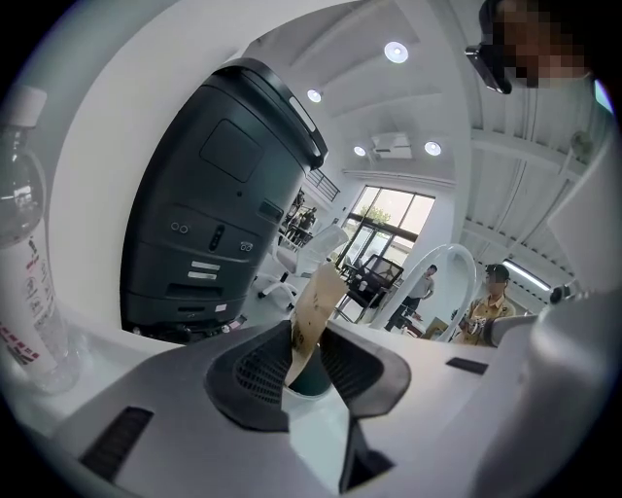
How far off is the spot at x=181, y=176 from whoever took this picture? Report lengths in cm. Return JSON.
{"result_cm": 26.6}
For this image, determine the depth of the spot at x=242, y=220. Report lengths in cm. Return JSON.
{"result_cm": 44.1}
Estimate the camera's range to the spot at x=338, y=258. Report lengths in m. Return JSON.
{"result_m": 5.848}
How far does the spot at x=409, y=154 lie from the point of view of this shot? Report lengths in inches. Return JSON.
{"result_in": 153.5}
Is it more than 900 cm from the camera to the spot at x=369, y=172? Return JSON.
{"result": false}
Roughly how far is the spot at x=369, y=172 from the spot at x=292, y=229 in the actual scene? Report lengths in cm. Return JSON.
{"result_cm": 410.6}
